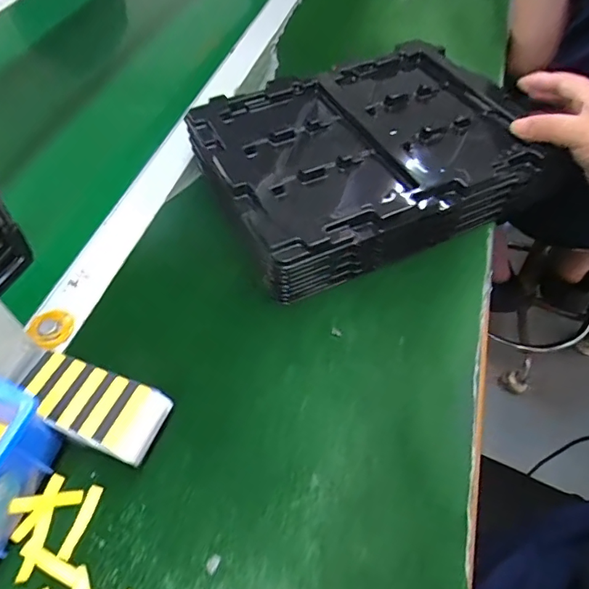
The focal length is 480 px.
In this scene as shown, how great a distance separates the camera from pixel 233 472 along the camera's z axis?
0.29 m

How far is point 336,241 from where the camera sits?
0.34 metres

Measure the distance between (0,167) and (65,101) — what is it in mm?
361

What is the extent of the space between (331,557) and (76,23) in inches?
63.84

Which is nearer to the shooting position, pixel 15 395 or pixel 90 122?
pixel 15 395

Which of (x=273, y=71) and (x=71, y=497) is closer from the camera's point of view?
(x=71, y=497)

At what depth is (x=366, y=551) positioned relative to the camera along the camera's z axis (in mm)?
265

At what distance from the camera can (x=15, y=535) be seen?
0.27 m

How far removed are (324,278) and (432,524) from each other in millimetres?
182

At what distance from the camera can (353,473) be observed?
0.29 m

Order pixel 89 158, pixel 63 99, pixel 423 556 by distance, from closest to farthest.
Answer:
pixel 423 556, pixel 63 99, pixel 89 158

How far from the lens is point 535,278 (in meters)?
0.97

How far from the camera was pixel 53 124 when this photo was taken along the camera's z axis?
166.3cm

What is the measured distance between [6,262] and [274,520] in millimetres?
293

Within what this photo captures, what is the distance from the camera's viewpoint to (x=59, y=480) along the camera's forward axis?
290 mm

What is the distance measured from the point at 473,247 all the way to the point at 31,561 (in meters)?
0.38

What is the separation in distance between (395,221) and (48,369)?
25.9cm

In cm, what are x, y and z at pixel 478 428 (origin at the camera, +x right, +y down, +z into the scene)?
(11.6, 8.5, 30.2)

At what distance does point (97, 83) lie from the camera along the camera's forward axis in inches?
62.22

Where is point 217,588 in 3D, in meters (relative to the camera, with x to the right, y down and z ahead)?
(-0.041, 0.158, 0.258)

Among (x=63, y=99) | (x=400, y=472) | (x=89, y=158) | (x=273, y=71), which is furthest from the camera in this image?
(x=89, y=158)

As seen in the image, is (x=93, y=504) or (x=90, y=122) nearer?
(x=93, y=504)

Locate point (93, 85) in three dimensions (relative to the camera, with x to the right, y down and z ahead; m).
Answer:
(-0.665, -0.690, 1.585)
